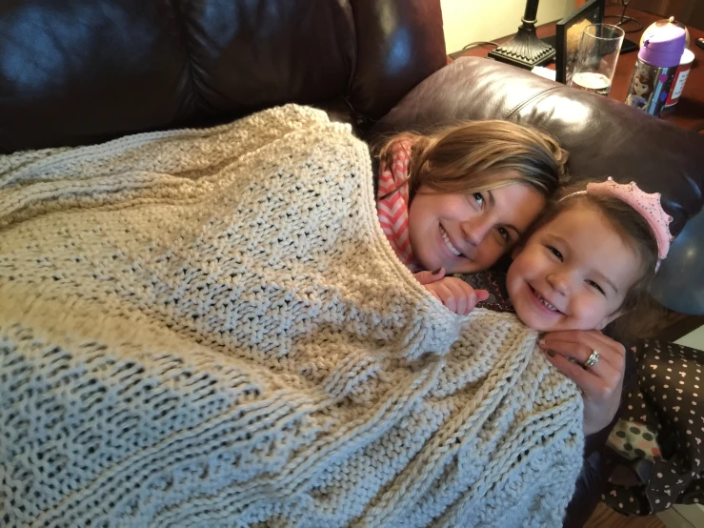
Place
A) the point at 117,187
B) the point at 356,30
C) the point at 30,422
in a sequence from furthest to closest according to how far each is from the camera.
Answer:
1. the point at 356,30
2. the point at 117,187
3. the point at 30,422

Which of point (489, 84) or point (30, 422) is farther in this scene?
point (489, 84)

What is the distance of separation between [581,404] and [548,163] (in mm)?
470

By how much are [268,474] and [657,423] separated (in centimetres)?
86

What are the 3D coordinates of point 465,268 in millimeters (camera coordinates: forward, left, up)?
(1094, -230, -9)

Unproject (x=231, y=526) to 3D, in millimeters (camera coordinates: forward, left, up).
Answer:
(768, 171, -374)

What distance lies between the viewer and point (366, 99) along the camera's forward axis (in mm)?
1336

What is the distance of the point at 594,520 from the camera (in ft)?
4.74

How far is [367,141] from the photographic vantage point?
137cm

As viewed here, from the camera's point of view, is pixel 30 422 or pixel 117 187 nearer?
pixel 30 422

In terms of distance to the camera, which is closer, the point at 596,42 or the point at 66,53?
the point at 66,53

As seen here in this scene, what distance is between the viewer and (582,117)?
1.16 meters

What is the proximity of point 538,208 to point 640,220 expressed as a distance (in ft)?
0.63

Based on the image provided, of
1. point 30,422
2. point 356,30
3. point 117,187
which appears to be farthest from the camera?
point 356,30

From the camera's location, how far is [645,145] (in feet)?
3.54

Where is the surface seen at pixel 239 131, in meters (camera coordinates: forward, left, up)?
(1.10, 0.23, 0.27)

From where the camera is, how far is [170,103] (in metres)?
1.10

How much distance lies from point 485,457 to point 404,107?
0.84 m

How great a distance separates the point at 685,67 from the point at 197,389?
1.55 m

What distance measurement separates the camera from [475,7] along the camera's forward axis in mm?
1941

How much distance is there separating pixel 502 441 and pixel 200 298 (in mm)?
526

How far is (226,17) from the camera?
3.57ft

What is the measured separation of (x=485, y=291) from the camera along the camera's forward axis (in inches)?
38.2
